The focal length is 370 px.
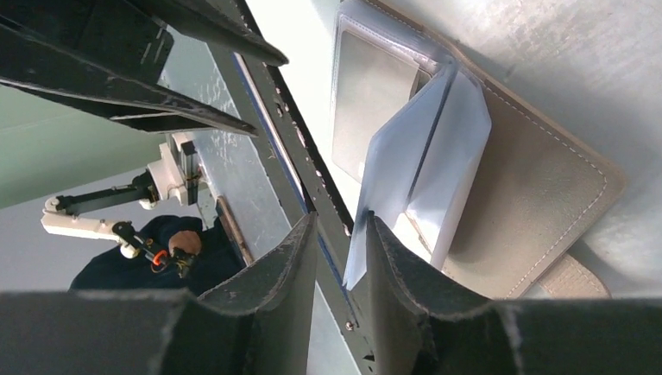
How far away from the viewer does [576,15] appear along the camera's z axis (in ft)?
0.357

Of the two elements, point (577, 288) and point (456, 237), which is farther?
point (456, 237)

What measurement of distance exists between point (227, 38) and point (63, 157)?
5.959 ft

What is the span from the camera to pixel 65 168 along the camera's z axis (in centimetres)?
168.7

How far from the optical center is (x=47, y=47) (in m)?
0.153

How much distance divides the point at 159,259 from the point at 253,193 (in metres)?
0.623

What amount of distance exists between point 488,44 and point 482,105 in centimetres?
2.3

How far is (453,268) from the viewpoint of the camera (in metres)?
0.203

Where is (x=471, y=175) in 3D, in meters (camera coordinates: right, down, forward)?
(0.058, -0.005, 0.150)

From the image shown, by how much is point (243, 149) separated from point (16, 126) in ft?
4.656

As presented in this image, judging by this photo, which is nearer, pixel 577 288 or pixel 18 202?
pixel 577 288

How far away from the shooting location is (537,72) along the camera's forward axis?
0.126m

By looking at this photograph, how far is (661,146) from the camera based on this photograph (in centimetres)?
10.3

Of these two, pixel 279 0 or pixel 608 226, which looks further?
pixel 279 0

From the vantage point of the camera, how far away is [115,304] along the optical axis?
3.4 centimetres

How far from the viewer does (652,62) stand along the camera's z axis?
97 millimetres

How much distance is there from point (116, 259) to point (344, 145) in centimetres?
103.2

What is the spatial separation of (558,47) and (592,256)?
7.6 cm

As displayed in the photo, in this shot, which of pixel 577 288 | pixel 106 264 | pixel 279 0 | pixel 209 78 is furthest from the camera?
pixel 106 264

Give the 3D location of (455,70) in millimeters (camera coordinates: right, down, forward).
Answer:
(50, -47, 147)

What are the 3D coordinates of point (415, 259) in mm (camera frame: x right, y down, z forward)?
(22, 19, 97)

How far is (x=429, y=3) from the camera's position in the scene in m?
0.155

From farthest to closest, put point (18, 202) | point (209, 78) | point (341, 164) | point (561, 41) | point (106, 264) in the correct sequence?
point (18, 202) → point (106, 264) → point (209, 78) → point (341, 164) → point (561, 41)
